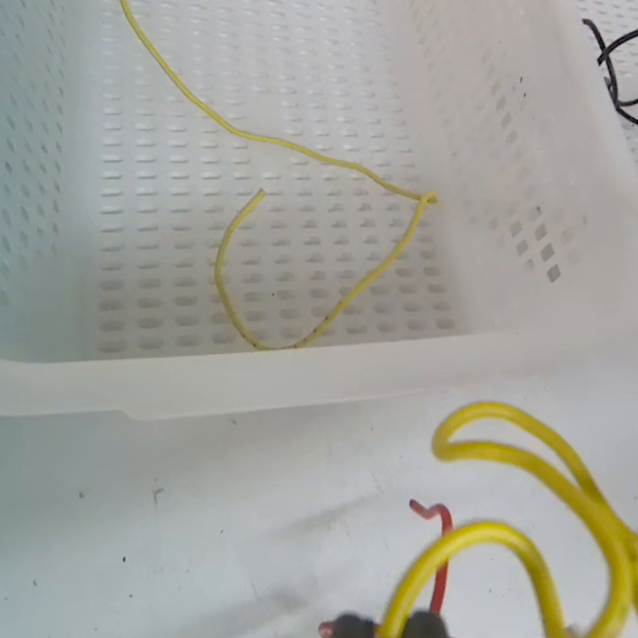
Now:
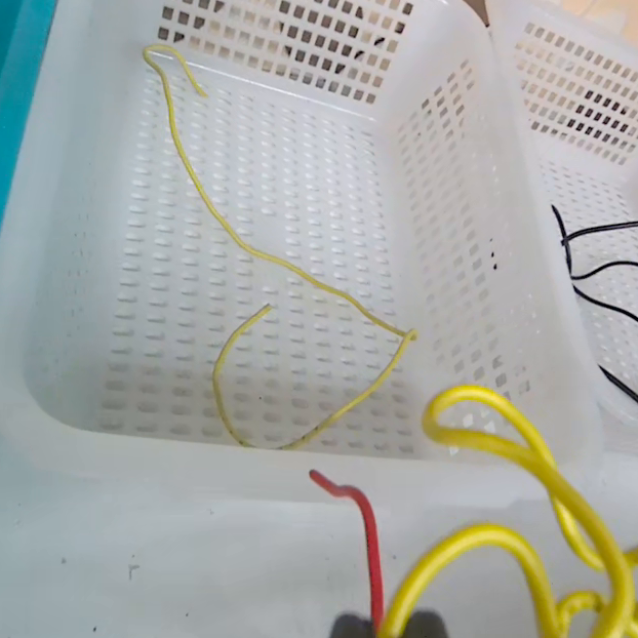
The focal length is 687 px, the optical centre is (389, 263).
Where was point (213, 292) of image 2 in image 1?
[208, 188]
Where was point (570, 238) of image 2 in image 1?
[612, 55]
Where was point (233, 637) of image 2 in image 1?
[275, 548]
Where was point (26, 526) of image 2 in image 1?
[37, 465]
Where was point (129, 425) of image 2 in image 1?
[132, 344]
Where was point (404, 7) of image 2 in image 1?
out of view
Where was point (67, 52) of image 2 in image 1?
out of view
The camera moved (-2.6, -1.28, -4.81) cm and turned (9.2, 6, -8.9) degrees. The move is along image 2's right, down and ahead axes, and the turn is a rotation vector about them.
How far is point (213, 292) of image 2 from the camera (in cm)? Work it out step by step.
Same point in image 1: (208, 188)
Lens distortion: small
With the camera's turn undone = (208, 188) rotated by (-9.2, -6, 8.9) degrees = (136, 264)
Disparity in x = 136 - 213 = -77 px
Pixels from centre = 136 - 389 = -253 px
Depth = (focal length * move right - pixels from centre * move ahead) / disparity = (687 * (-2.6) - (-253) * (-4.81)) / (-77) = (-1786.2 - 1216.93) / (-77) = -3003.13 / (-77) = 39.0 cm
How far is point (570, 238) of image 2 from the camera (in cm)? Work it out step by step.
Same point in image 1: (612, 55)
Lens distortion: small, but non-square pixels can throw off triangulation
Depth ~ 56.8 cm
